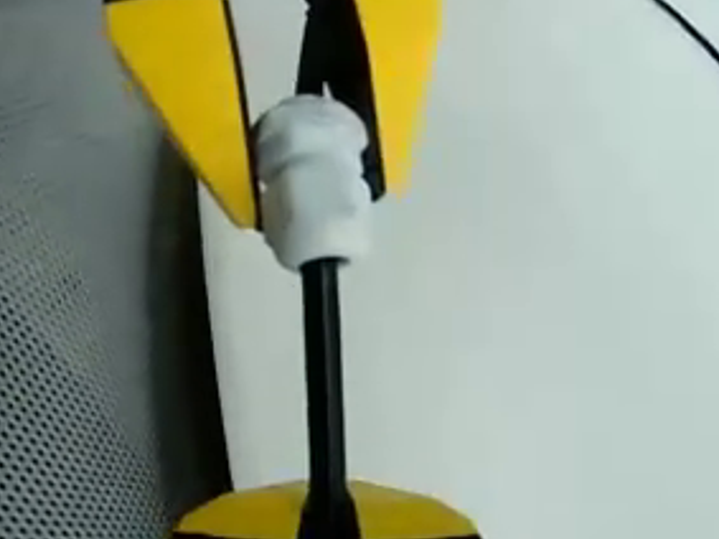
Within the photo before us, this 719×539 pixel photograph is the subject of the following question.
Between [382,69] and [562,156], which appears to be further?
[562,156]

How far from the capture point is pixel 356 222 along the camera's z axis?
0.337 ft

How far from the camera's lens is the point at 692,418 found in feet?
0.66

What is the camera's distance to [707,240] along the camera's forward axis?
0.25 meters

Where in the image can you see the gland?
(313, 179)

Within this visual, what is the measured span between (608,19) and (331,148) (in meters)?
0.35

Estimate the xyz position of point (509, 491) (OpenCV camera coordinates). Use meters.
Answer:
(0.056, 0.082, 0.181)

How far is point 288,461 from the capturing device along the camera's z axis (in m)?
0.18

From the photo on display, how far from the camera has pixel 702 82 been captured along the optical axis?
32.5cm

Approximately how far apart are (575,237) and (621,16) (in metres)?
0.24

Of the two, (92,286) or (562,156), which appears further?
(562,156)

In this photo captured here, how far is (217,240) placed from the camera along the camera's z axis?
218 millimetres

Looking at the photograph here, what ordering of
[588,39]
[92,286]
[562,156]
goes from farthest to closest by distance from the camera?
1. [588,39]
2. [562,156]
3. [92,286]

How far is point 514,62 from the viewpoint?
0.984 ft

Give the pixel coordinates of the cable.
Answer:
(329, 372)

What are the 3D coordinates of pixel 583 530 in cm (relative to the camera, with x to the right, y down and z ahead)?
(8.6, 10.0, 17.5)

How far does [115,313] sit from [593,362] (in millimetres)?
197

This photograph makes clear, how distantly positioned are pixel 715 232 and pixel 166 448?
293mm

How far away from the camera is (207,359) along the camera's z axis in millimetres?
208
